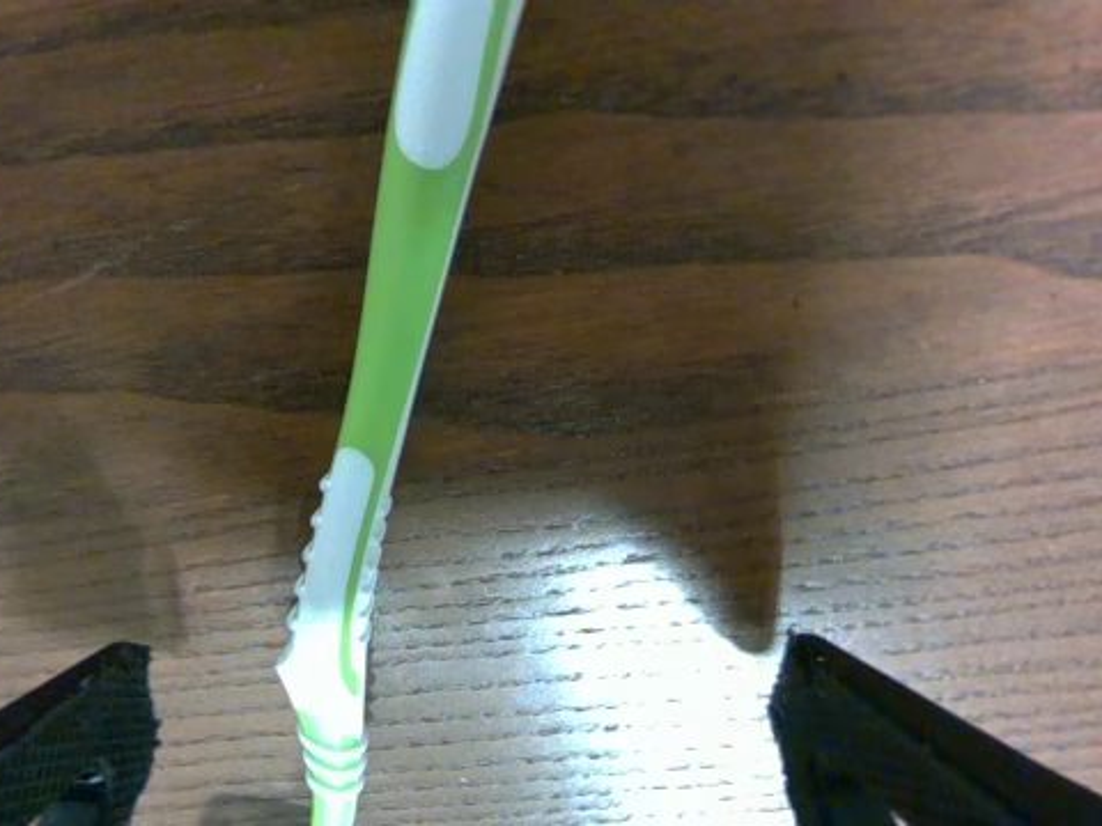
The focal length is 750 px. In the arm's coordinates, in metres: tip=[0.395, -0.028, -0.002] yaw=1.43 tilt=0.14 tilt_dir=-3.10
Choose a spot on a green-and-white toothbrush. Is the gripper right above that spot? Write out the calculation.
Green-and-white toothbrush: at (334, 661)
Spot straight below the gripper: (444, 642)
Offset right in the image ≈ -0.013 m
Offset up in the image ≈ 0.005 m, ignoring height (the point only appears below the landing spot because of the viewpoint)
Image right, in the arm's axes = (cos(yaw), sin(yaw)) = (cos(1.43), sin(1.43)) = (0.140, 0.990)
Image up, in the arm's axes = (-sin(yaw), cos(yaw)) = (-0.990, 0.140)
Move = offset right × image right + offset up × image up = -0.013 × (0.140, 0.990) + 0.005 × (-0.990, 0.140) = (-0.007, -0.012) m
New position = tip + move = (0.395, -0.028) + (-0.007, -0.012) = (0.388, -0.040) m
Length of the move = √((-0.007)² + (-0.012)²) = 0.014 m
Lined up (within 0.02 m)? 0.014 < 0.02, so yes
